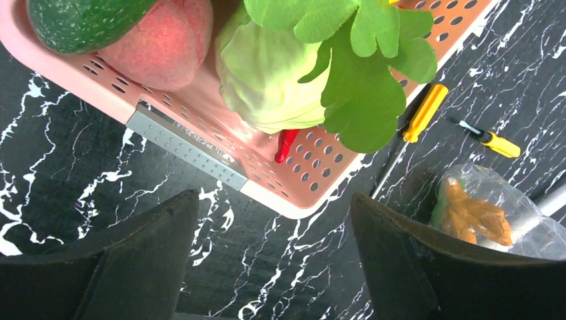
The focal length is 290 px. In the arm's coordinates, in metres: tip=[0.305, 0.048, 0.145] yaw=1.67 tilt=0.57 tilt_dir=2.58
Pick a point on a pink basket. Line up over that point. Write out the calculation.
Pink basket: at (230, 150)
Where the gripper would land: (228, 133)
Offset right in the picture ≈ -0.005 m
Offset up in the picture ≈ -0.003 m
Picture right, in the arm's axes = (cos(yaw), sin(yaw)) = (cos(1.67), sin(1.67)) = (-0.099, 0.995)
Picture up, in the arm's axes = (-sin(yaw), cos(yaw)) = (-0.995, -0.099)
Move = offset right × picture right + offset up × picture up = -0.005 × (-0.099, 0.995) + (-0.003) × (-0.995, -0.099) = (0.003, -0.005) m
Goal = tip + move = (0.305, 0.048) + (0.003, -0.005) = (0.308, 0.043) m
Length of the move = √(0.003² + (-0.005)²) = 0.006 m
Lined up to begin with (within 0.02 m)? 0.006 < 0.02, so yes
